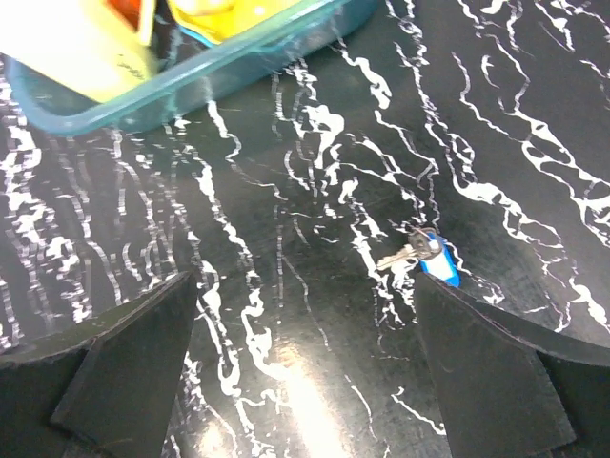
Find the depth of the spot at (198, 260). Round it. 35 cm
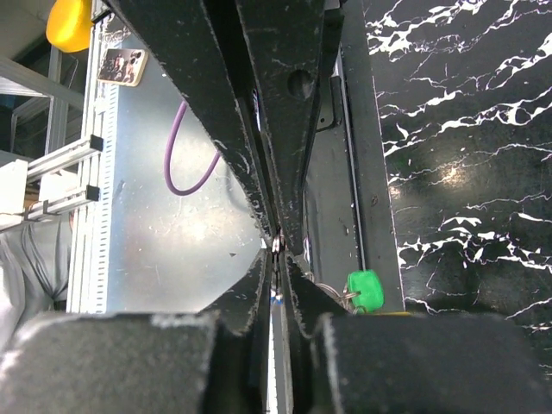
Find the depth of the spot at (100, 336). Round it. 3 cm
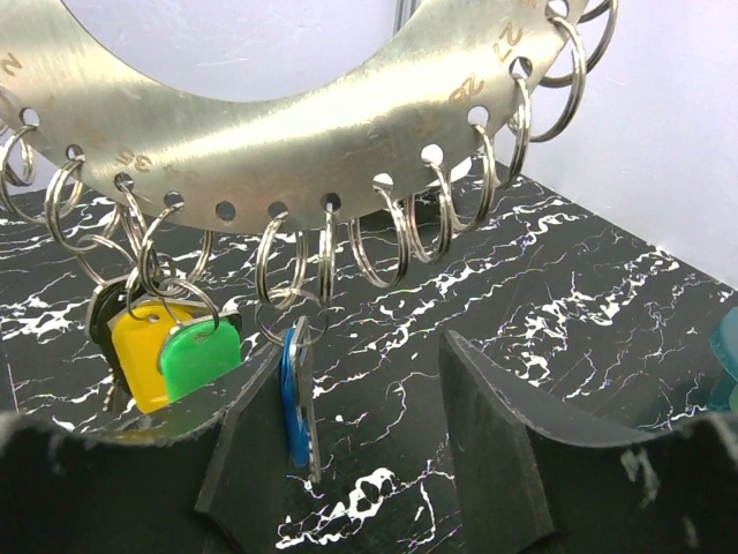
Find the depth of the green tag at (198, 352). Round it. 12 cm
